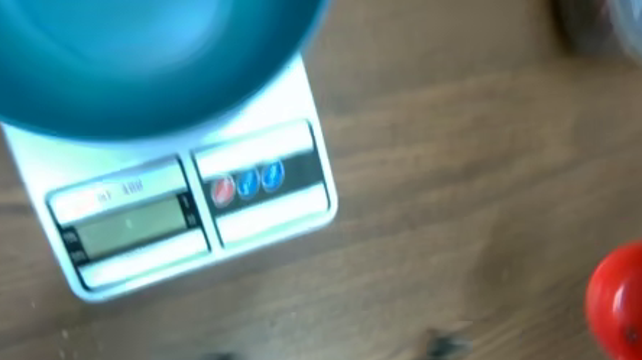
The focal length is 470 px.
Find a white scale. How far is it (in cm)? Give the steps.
Pixel: (155, 206)
Edge pixels: (38, 216), (323, 145)
Size in pixels = √((323 − 38)² + (216 − 145)²) = 294 px
Physical size ≈ 15.1 cm
Depth = focal length × physical size / size in pixels = 470 × 15.1 / 294 = 24.1 cm
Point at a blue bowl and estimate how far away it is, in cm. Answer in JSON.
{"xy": [104, 45], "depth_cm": 21.8}
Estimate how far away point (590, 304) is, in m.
0.233
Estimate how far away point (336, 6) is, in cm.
28.5
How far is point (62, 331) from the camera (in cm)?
25.7
